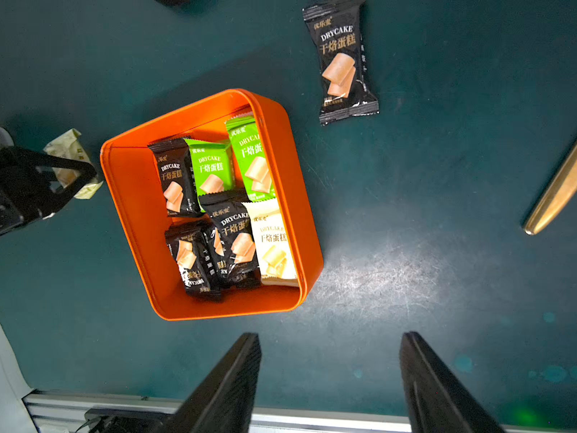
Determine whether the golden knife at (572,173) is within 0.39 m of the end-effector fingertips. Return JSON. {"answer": true}
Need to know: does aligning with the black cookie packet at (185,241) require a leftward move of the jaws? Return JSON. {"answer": true}
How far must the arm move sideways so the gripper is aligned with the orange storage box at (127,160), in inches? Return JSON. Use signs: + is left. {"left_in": 8.7}
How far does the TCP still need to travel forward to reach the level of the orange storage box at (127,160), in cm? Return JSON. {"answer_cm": 20.1}
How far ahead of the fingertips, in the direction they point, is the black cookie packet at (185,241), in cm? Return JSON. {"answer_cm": 16.7}
